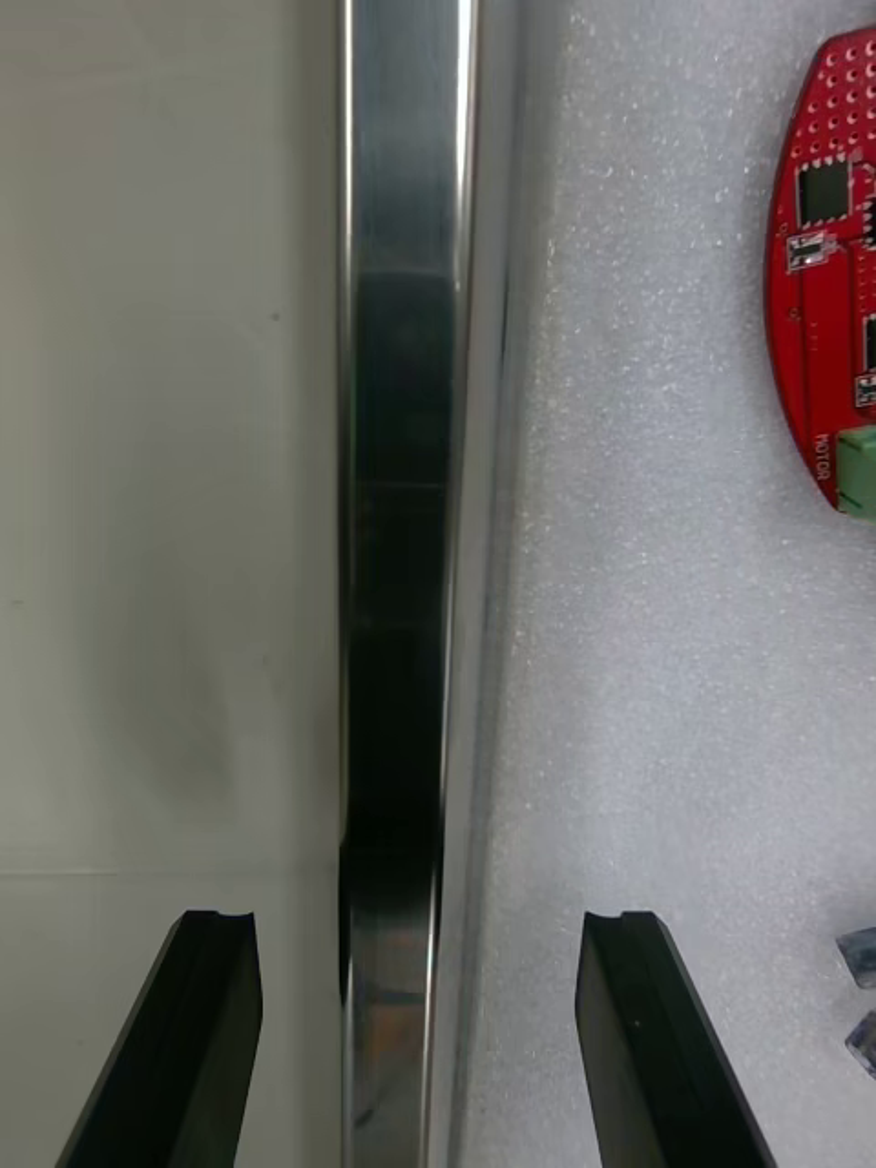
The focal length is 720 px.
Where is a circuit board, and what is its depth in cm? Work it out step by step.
Position in the image: (822, 221)
Endpoints: (821, 46), (821, 490)
Apparent size = 490 - 46 = 444 px
Physical size ≈ 4.9 cm
Distance = focal length * physical size / apparent size = 720 * 4.9 / 444 = 7.9 cm
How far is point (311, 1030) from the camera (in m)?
0.129
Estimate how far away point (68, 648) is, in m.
0.103
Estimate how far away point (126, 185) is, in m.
0.084
